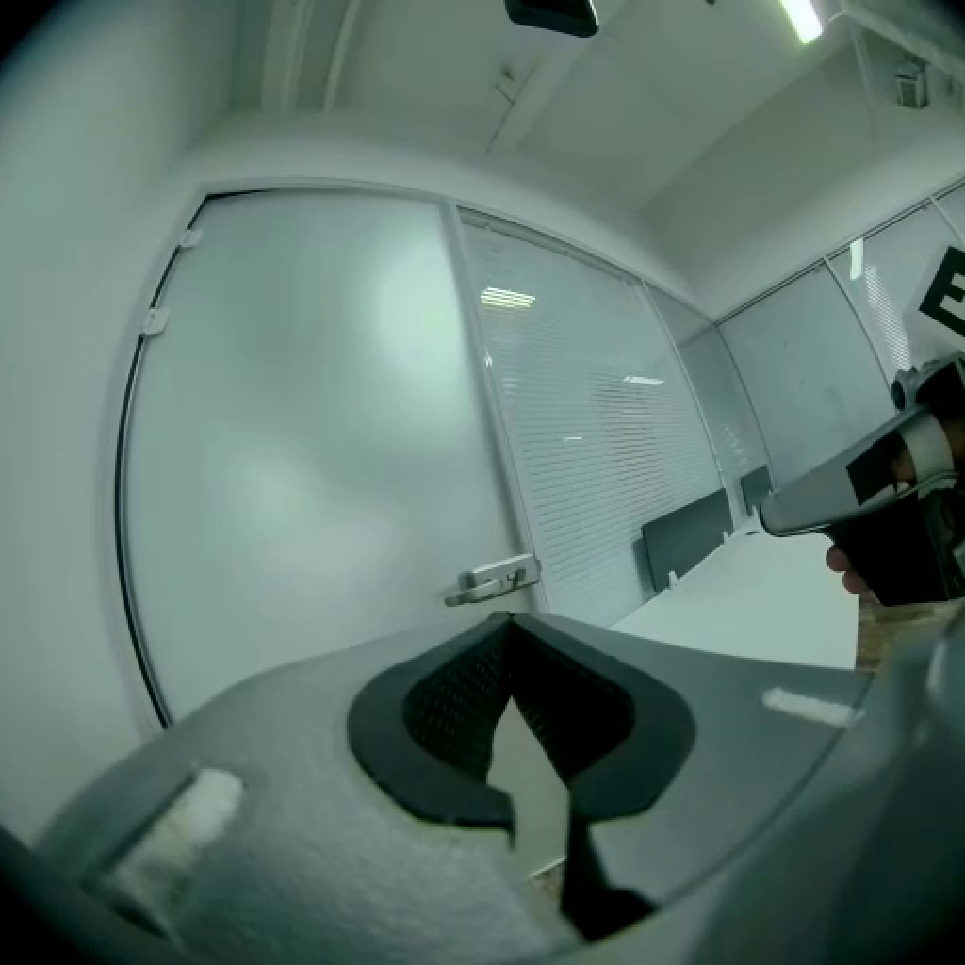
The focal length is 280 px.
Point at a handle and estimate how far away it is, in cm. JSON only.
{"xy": [494, 585], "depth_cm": 59.4}
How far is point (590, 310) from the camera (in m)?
1.069
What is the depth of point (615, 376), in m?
1.029
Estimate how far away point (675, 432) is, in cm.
115.0
